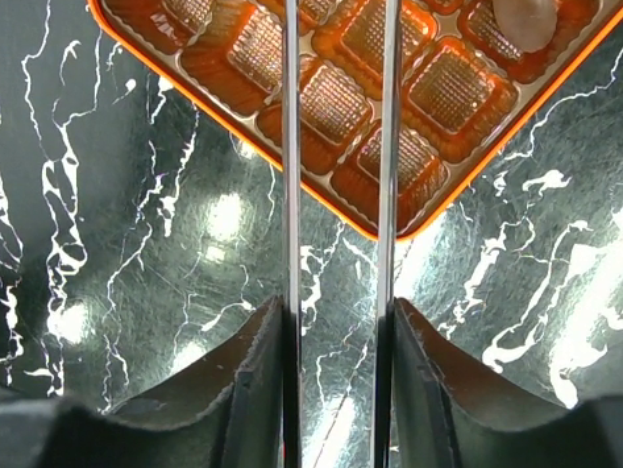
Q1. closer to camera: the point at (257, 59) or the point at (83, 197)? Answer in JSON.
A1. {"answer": "point at (257, 59)"}

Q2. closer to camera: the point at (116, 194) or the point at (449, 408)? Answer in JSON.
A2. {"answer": "point at (449, 408)"}

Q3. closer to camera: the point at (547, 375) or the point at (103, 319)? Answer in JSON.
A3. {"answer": "point at (547, 375)"}

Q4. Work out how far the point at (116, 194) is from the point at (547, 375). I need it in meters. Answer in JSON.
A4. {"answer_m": 0.284}

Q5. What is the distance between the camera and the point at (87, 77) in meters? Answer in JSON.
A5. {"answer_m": 0.302}

